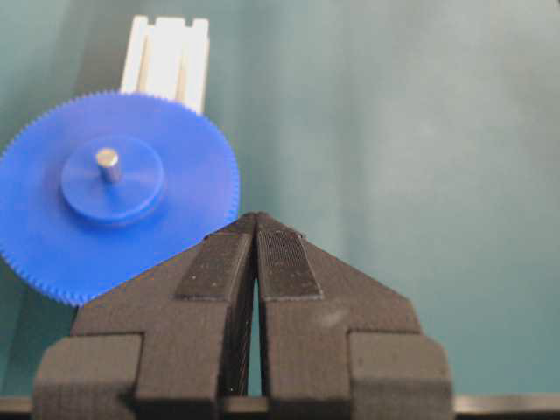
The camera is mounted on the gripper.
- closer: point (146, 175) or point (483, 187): point (146, 175)
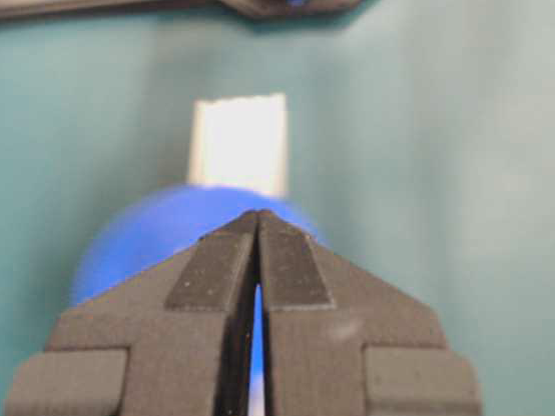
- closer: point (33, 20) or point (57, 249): point (57, 249)
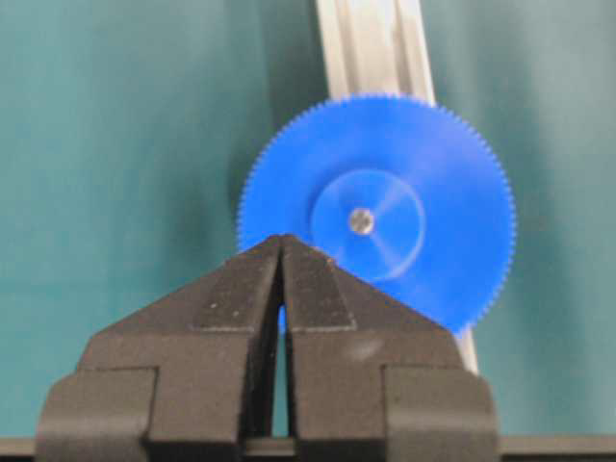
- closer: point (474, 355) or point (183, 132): point (474, 355)
